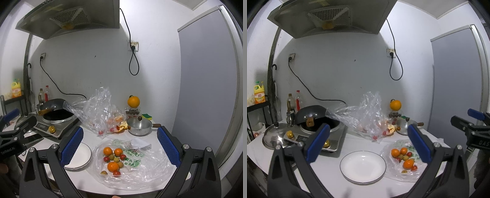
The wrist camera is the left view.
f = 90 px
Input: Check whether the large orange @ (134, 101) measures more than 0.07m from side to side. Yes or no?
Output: yes
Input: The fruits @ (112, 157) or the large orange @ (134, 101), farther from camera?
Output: large orange
